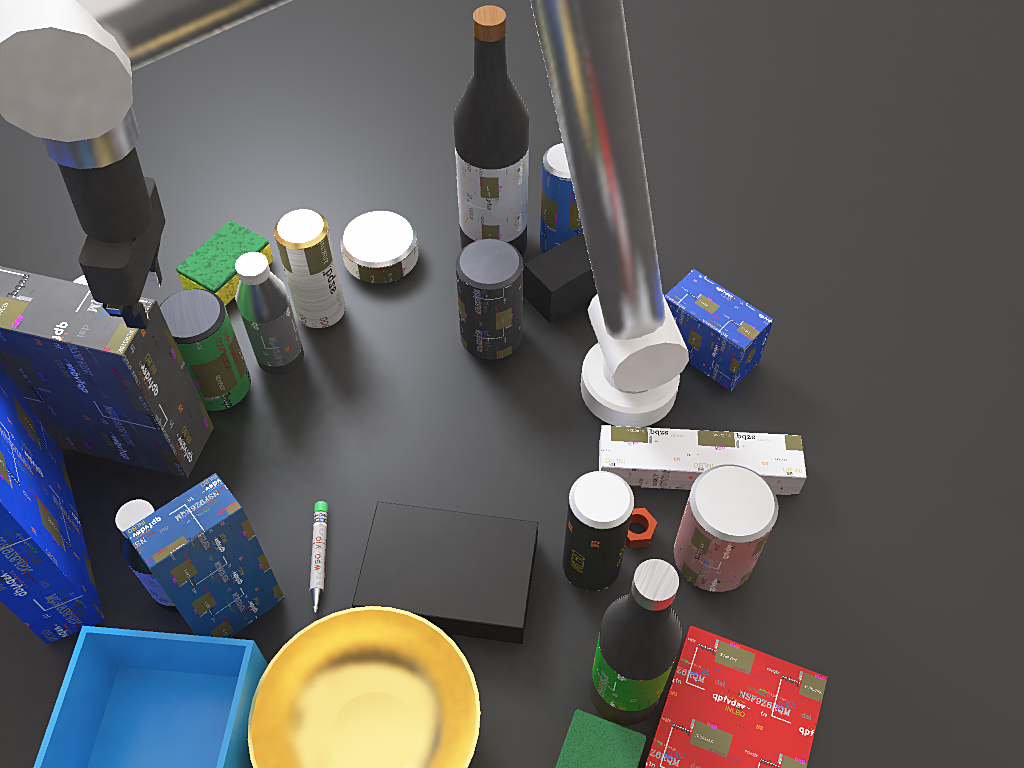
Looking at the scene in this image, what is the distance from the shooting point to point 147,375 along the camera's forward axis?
85.8 centimetres

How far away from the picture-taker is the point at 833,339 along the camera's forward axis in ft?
3.530

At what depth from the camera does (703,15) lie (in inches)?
55.07

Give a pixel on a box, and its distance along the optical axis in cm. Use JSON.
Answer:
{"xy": [718, 328], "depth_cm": 99.2}

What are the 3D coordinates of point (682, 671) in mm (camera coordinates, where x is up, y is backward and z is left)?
(-240, -838, -142)

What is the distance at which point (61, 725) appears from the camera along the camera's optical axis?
0.771 metres

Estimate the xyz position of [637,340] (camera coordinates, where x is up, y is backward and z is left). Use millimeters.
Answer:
(40, -914, -114)

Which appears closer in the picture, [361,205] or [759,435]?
[759,435]

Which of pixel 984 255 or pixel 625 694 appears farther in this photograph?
pixel 984 255

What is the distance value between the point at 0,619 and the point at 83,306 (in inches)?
11.69

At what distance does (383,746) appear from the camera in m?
0.830

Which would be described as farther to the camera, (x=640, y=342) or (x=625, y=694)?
(x=640, y=342)

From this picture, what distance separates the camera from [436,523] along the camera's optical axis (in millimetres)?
909

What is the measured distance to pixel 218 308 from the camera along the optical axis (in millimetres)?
942

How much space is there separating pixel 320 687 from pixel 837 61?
3.398 feet

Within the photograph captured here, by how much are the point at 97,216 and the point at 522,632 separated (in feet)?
1.553

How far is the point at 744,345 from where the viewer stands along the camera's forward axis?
38.60 inches

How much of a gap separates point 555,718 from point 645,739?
83mm
